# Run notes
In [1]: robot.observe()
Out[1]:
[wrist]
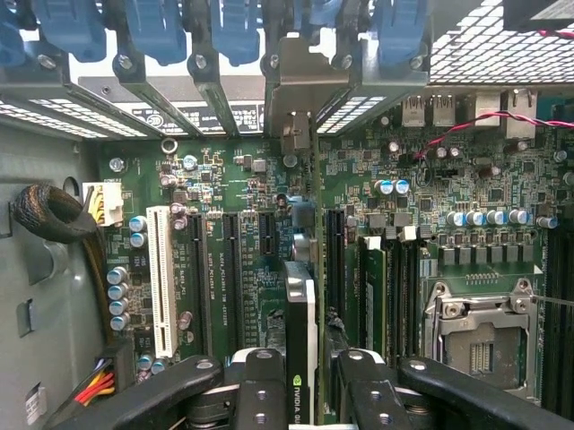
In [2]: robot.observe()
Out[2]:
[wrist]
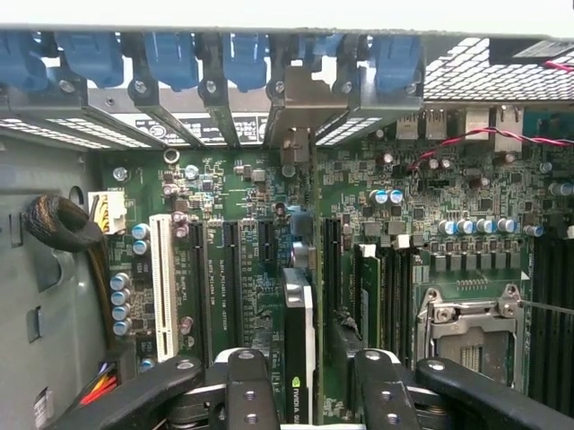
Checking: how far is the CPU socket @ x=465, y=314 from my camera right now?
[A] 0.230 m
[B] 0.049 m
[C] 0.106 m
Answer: [A] 0.230 m
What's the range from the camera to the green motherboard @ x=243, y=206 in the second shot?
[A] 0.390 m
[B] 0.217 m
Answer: [B] 0.217 m
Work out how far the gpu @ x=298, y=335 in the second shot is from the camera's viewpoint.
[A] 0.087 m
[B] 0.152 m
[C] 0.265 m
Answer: [B] 0.152 m
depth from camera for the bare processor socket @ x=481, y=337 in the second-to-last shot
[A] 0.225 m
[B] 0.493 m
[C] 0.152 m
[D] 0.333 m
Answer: [A] 0.225 m
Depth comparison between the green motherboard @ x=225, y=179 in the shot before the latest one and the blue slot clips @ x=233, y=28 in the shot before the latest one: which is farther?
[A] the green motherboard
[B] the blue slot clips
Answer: [A] the green motherboard
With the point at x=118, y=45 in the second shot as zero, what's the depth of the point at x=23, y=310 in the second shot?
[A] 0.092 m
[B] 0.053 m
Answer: [B] 0.053 m
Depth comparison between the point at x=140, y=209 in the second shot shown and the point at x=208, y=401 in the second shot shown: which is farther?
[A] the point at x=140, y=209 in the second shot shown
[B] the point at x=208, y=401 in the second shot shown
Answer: [A] the point at x=140, y=209 in the second shot shown
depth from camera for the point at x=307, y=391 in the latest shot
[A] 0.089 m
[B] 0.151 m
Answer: [B] 0.151 m
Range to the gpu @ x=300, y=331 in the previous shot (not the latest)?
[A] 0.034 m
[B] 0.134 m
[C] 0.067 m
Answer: [B] 0.134 m
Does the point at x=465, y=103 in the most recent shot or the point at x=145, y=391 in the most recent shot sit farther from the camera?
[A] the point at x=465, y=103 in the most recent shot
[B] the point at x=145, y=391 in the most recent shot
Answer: [A] the point at x=465, y=103 in the most recent shot
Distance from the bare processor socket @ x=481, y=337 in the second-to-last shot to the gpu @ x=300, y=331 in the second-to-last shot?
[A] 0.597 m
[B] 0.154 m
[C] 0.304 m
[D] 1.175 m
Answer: [B] 0.154 m
